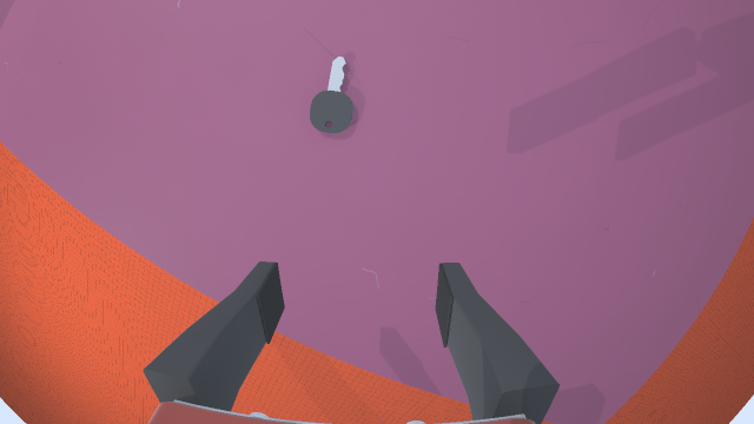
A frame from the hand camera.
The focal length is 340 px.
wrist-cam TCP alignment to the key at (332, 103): Left 16 mm, up 72 mm
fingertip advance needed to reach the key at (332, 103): 61 mm
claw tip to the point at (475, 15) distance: 152 mm
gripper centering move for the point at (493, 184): Right 73 mm, up 28 mm
